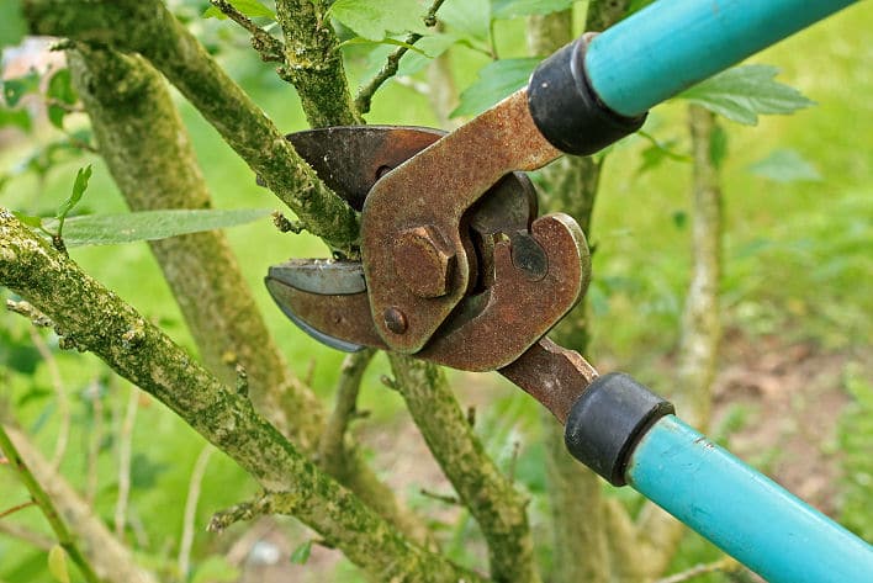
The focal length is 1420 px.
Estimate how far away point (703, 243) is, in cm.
105.3
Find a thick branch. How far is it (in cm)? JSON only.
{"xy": [201, 255], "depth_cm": 73.2}
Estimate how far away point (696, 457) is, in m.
0.52
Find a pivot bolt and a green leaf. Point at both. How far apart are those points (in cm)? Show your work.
Pivot bolt: at (424, 261), depth ≈ 55.6 cm
Green leaf: at (152, 226), depth ≈ 54.5 cm
Gap across the image ≈ 10.5 cm
Depth gap = 55.6 − 54.5 = 1.1 cm
Straight-line distance = √(gap across the image² + depth gap²) = √(10.5² + 1.1²) = 10.6 cm
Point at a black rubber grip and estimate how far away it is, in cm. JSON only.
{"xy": [573, 105], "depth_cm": 48.8}
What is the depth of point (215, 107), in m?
0.46
